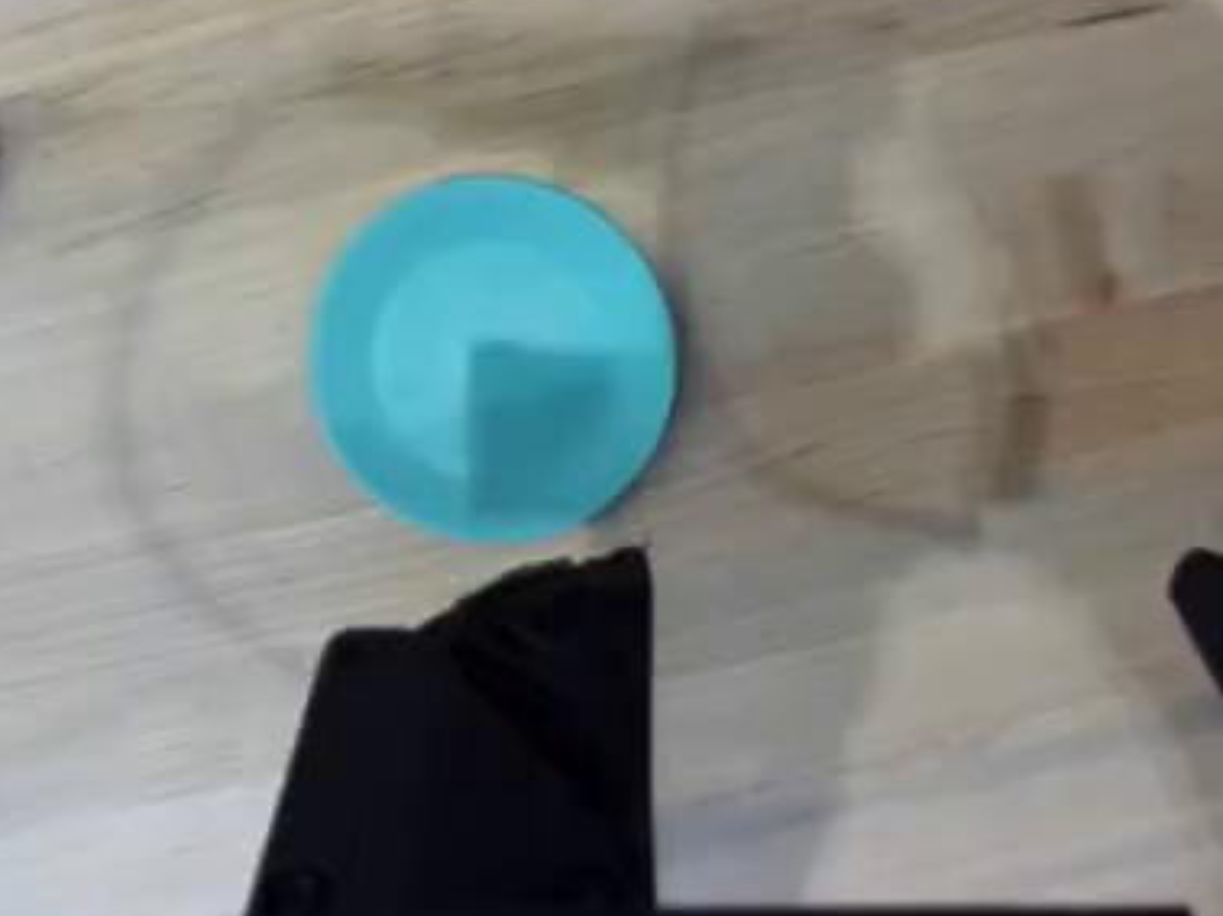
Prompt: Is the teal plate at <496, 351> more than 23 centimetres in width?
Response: no

